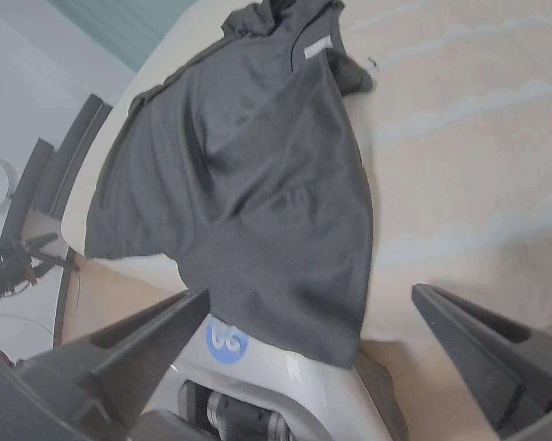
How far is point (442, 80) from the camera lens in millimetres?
115

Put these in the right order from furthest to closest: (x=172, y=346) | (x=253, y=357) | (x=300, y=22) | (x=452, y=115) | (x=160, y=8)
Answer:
1. (x=160, y=8)
2. (x=253, y=357)
3. (x=300, y=22)
4. (x=452, y=115)
5. (x=172, y=346)

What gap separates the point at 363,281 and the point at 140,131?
49.2cm

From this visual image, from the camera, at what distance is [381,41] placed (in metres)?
0.15

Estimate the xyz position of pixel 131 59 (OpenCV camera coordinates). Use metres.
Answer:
(-1.596, -1.589, 1.859)

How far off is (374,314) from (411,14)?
261 millimetres

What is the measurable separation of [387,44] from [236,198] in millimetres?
190

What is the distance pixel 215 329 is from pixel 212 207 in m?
0.27

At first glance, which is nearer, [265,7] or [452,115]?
[452,115]

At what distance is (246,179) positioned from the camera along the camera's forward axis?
0.18 m

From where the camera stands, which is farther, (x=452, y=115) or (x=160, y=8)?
(x=160, y=8)

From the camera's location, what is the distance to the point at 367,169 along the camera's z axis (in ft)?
0.45

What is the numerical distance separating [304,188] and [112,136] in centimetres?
75.0

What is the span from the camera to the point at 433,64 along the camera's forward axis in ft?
0.40

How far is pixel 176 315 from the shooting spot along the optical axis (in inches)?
3.10

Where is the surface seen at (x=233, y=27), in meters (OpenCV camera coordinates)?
(-0.084, -0.322, 0.306)

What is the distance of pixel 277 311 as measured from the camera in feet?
0.47

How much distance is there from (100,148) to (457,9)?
0.96 meters

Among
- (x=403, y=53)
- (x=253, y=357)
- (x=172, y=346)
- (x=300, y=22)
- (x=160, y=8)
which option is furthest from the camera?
(x=160, y=8)

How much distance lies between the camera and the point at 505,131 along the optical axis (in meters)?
0.09

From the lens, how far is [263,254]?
15.3 cm

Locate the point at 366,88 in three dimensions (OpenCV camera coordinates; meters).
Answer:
(0.068, -0.099, 0.147)

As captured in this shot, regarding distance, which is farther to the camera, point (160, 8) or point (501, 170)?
point (160, 8)
